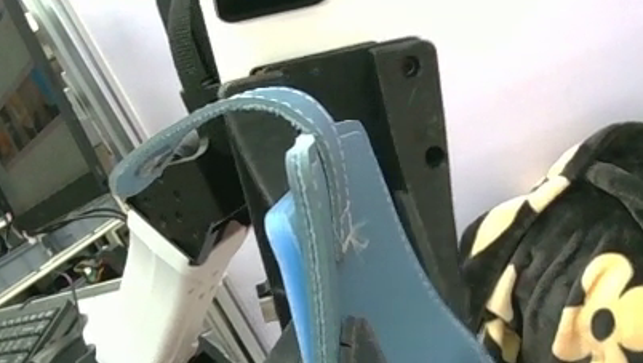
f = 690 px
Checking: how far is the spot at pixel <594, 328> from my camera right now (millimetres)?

522 mm

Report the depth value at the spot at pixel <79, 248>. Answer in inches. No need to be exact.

178 in

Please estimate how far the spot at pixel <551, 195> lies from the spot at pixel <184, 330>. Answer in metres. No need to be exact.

0.32 m

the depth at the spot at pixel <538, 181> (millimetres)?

654 mm

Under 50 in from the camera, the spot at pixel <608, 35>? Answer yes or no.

yes

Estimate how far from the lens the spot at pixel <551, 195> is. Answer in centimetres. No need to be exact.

58 cm

